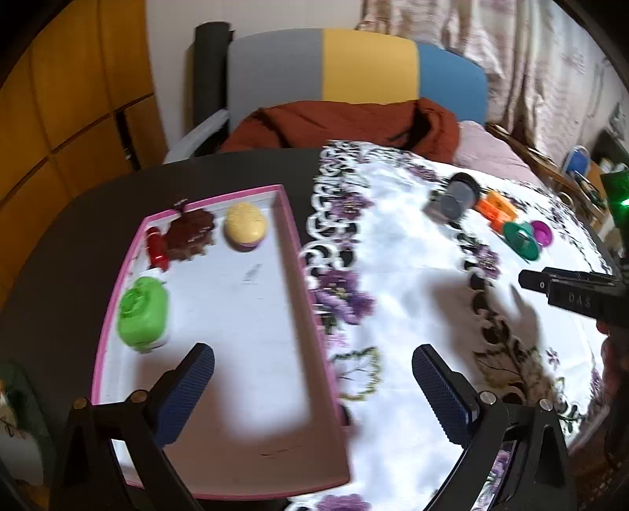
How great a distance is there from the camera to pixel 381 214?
0.286 meters

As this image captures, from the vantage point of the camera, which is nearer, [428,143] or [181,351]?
[181,351]

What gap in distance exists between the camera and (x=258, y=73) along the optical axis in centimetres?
67.2

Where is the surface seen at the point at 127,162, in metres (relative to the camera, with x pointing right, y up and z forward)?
(-0.852, 0.520, 0.775)

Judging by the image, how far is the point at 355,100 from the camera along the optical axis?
2.438ft

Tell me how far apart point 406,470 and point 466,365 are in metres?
0.102

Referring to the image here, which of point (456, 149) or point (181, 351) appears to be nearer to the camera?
point (181, 351)

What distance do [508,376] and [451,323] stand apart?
0.272ft

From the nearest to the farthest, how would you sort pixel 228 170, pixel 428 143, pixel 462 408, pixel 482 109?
pixel 462 408
pixel 228 170
pixel 428 143
pixel 482 109

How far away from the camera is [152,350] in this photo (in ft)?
0.573

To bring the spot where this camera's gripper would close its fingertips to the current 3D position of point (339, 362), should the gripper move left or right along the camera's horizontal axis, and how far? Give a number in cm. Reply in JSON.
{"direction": "right", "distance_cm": 2.1}

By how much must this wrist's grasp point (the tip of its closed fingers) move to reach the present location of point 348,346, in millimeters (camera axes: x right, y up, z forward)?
(28, -21, 52)

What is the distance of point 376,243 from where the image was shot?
254 millimetres

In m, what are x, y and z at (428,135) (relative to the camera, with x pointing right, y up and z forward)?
(0.341, 0.411, 0.563)

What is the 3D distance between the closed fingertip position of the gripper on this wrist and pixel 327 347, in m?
0.056

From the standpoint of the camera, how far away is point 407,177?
363 millimetres

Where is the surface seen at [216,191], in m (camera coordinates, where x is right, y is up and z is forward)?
(-0.146, 0.128, 0.334)

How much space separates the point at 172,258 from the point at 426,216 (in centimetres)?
32.2

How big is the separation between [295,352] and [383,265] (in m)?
0.122

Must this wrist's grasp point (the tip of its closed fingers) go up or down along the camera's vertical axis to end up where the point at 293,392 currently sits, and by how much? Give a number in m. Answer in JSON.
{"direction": "down", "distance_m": 0.050}

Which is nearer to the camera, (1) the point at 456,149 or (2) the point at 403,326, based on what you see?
(2) the point at 403,326

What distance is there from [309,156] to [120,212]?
366 millimetres

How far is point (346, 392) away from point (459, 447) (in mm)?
106

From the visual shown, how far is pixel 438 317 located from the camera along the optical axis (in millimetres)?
197

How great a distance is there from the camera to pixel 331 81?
69.6 centimetres

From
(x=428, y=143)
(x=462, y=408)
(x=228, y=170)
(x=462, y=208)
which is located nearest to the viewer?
(x=462, y=408)

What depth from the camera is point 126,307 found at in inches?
6.32
